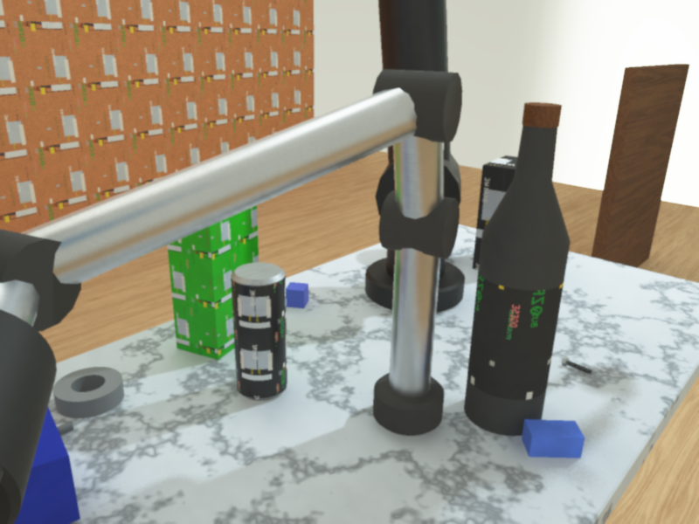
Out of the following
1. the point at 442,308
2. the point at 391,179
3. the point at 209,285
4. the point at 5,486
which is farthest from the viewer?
the point at 442,308

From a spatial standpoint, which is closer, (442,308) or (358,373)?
(358,373)

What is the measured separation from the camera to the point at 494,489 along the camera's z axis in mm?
496

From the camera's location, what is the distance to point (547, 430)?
53.7cm

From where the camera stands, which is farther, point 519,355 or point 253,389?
point 253,389

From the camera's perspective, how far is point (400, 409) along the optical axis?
547 millimetres

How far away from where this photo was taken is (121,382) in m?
0.603

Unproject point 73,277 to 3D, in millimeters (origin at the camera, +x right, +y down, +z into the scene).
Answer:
(-157, 9, 340)

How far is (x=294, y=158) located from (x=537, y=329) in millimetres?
273

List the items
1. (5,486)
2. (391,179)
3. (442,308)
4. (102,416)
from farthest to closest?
(442,308), (391,179), (102,416), (5,486)

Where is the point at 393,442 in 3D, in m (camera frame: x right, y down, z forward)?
(0.041, 0.167, 0.551)

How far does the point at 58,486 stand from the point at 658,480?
66.84 inches

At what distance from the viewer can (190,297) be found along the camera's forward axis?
668 mm

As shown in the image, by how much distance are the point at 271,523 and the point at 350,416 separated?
0.152 meters

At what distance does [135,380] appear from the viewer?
2.098 ft

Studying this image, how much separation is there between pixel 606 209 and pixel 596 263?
1.809 meters

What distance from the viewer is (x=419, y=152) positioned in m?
0.460

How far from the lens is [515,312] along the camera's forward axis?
20.44 inches

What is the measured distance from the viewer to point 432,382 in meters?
0.582

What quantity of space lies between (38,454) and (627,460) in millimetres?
488

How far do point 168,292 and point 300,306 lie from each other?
84.34 inches

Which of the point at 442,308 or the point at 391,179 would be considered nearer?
the point at 391,179

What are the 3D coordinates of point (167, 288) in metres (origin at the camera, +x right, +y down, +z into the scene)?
(-0.869, 0.127, 2.844)
